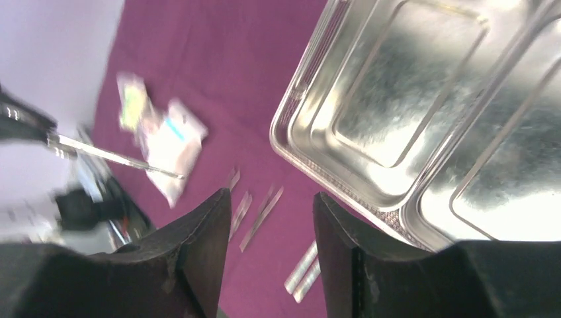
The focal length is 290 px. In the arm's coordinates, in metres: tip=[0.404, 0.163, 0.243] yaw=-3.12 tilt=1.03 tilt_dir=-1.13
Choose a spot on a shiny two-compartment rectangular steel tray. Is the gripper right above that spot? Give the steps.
Shiny two-compartment rectangular steel tray: at (415, 124)
Where the gripper would land: (380, 182)
Gap right in the image ≈ 0.039 m
Gap up in the image ≈ 0.065 m
Image right, in the arm's axes = (cos(yaw), sin(yaw)) = (cos(-3.12), sin(-3.12)) = (-1.000, -0.022)
Image up, in the arm's axes = (-sin(yaw), cos(yaw)) = (0.022, -1.000)
Move = gap right × image right + gap up × image up = 0.039 × (-1.000, -0.022) + 0.065 × (0.022, -1.000) = (-0.038, -0.066) m
New position = tip + move = (0.404, 0.163) + (-0.038, -0.066) = (0.366, 0.097) m
Length of the move = √((-0.038)² + (-0.066)²) = 0.076 m
Lined up (within 0.02 m)? 0.076 ≥ 0.02, so no
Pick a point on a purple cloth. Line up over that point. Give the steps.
Purple cloth: at (213, 51)
Where the gripper would land: (380, 182)
Gap right in the image ≈ -0.274 m
Gap up in the image ≈ 0.219 m
Image right, in the arm's axes = (cos(yaw), sin(yaw)) = (cos(-3.12), sin(-3.12)) = (-1.000, -0.022)
Image up, in the arm's axes = (-sin(yaw), cos(yaw)) = (0.022, -1.000)
Move = gap right × image right + gap up × image up = -0.274 × (-1.000, -0.022) + 0.219 × (0.022, -1.000) = (0.279, -0.213) m
New position = tip + move = (0.404, 0.163) + (0.279, -0.213) = (0.683, -0.050) m
Length of the move = √(0.279² + (-0.213)²) = 0.351 m
Already lined up (within 0.02 m)? 0.351 ≥ 0.02, so no
